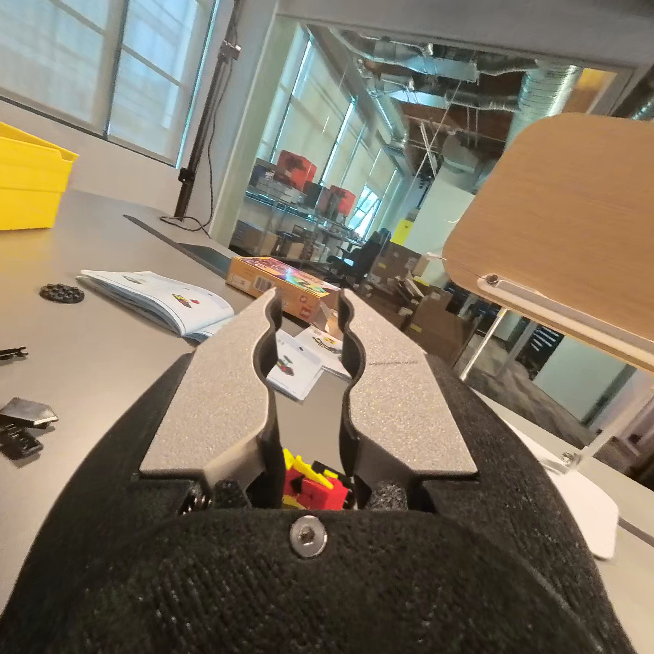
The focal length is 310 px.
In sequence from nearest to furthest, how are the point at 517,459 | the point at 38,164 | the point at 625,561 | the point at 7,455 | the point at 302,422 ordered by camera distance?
the point at 517,459, the point at 7,455, the point at 302,422, the point at 625,561, the point at 38,164

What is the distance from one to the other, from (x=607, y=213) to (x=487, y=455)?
1.312 feet

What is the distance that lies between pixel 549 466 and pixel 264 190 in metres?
3.871

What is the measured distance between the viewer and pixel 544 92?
3178mm

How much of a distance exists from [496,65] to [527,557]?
4105 millimetres

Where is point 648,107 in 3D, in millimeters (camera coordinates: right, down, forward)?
(2334, -1608, 2372)

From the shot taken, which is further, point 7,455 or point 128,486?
point 7,455

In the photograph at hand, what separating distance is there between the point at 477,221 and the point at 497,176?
0.202ft

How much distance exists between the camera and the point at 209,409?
0.076 m

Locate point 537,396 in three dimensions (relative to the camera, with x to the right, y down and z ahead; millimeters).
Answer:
(2449, 809, 3820)

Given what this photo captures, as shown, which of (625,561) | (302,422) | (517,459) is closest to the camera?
(517,459)

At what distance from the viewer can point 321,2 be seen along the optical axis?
2682mm

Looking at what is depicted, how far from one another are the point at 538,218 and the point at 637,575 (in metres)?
0.338

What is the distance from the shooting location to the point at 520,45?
86.44 inches

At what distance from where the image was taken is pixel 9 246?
1.012 ft

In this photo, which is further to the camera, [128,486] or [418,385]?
[418,385]

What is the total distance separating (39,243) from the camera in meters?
0.345

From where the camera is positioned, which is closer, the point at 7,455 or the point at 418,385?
the point at 418,385

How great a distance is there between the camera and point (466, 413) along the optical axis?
78 mm

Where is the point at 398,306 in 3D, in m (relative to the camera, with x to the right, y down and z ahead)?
(0.646, -0.198, 2.908)

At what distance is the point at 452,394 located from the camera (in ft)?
0.273

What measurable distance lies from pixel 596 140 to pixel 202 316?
47.4cm

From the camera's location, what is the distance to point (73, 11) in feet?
6.563
